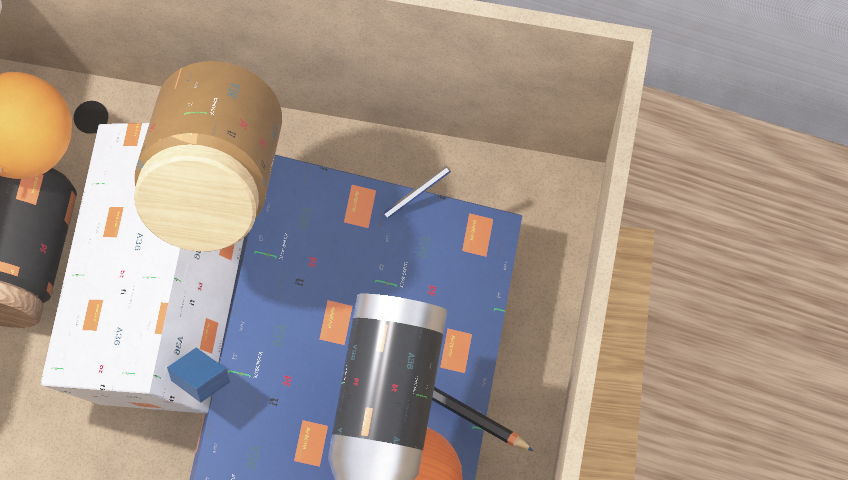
Need to know if the coin at (90, 116) is further from the camera than the block at (198, 374). Yes
Which is the far one, pixel (679, 36) or pixel (650, 190)? Pixel (679, 36)
I want to know how far the pencil at (479, 419) is from the camera. Around 1.32 m
Find the depth of pixel (329, 271). Around 1.36 m
Depth reading at pixel (204, 98)? Around 1.23 m
In this picture, how far from the camera is pixel (137, 114)? Around 1.47 m
Q: distance between the pencil at (479, 419) and pixel (650, 190)? Around 0.24 m
What's the distance to pixel (557, 30) from the camera position? Around 1.26 m
